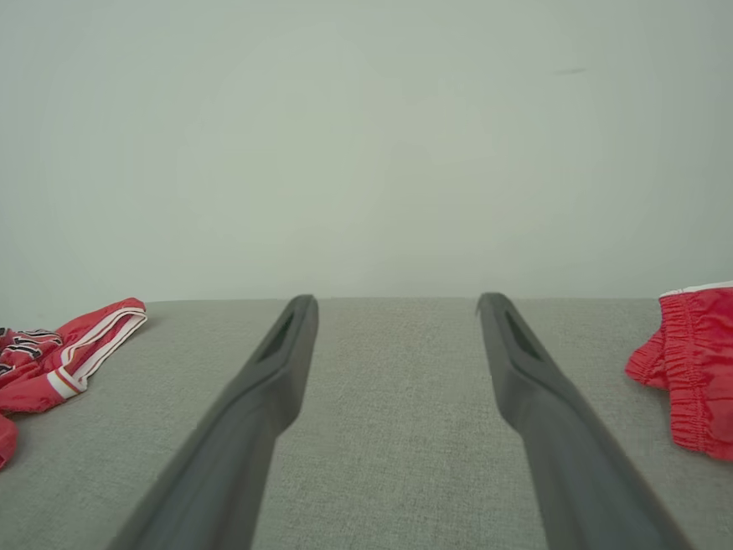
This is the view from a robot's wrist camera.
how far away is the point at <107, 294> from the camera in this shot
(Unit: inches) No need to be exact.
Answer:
I'd say 32 in.
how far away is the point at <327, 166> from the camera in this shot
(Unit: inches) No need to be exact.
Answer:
I'd say 23 in.
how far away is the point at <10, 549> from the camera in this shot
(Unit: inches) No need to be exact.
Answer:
I'd say 10 in.
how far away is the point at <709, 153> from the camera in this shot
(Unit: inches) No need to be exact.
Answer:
I'd say 17 in.
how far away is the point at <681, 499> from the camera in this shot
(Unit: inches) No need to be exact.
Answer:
I'd say 8 in.
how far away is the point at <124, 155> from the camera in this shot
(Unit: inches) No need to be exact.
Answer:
I'd say 26 in.
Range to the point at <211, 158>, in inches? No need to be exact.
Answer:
Close to 25 in.
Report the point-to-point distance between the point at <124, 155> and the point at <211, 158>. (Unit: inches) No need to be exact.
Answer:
roughly 6 in
